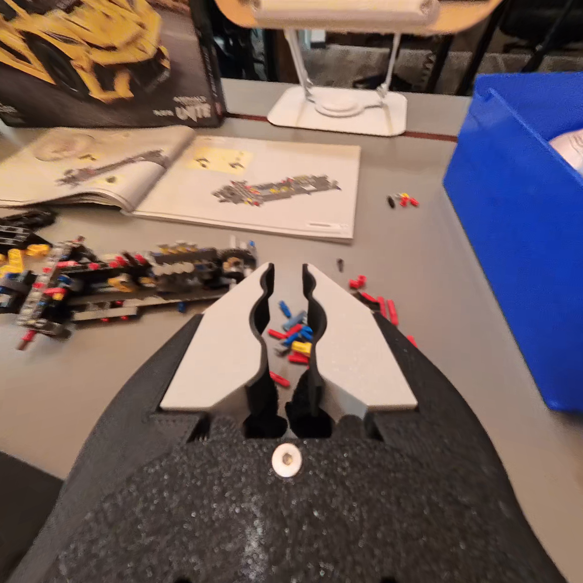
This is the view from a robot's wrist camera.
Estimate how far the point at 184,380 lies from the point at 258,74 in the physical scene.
roughly 266.6 centimeters
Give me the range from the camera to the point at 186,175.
Close to 32.6 centimeters.
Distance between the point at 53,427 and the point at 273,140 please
I'd say 41.8 centimeters.
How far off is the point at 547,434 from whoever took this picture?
Depth: 15.9 centimeters.
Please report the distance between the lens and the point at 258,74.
Estimated at 201.4 centimeters.
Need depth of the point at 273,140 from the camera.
That's 38.5 centimeters.
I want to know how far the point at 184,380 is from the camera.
7.0 centimeters or so.
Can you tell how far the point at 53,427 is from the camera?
Maybe 16.9 centimeters.
